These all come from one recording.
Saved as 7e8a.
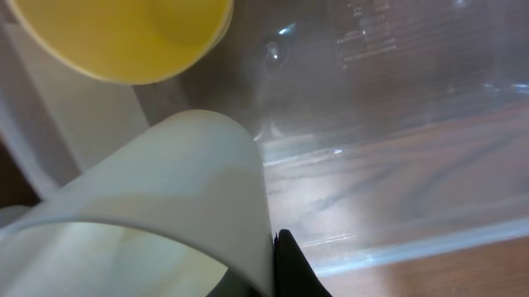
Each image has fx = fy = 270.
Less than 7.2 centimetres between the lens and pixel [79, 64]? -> no
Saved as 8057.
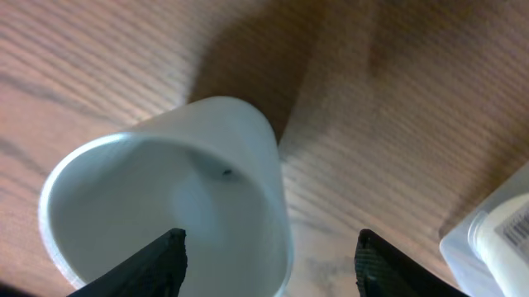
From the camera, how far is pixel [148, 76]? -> 14.1 centimetres
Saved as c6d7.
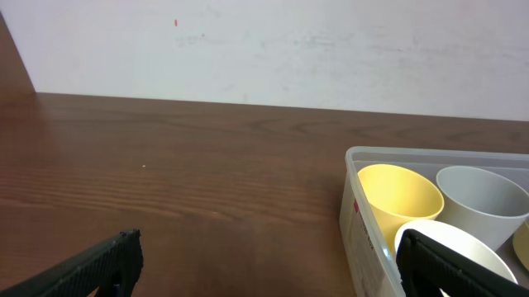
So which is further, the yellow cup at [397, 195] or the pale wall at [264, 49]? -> the pale wall
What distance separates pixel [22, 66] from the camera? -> 58.7 centimetres
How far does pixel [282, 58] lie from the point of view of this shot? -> 54.9 centimetres
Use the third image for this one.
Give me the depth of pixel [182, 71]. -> 57.8 centimetres
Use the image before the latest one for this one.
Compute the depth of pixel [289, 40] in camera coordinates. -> 12.9 centimetres
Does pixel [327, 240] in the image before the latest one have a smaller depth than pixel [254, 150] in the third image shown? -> yes
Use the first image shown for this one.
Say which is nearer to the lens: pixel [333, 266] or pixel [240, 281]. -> pixel [240, 281]
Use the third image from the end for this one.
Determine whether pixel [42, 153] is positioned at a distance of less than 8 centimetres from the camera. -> no
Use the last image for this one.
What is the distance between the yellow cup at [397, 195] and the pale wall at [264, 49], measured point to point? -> 38.6 centimetres
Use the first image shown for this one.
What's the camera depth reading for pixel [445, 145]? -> 20.1 centimetres
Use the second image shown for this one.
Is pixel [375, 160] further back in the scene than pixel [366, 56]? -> yes
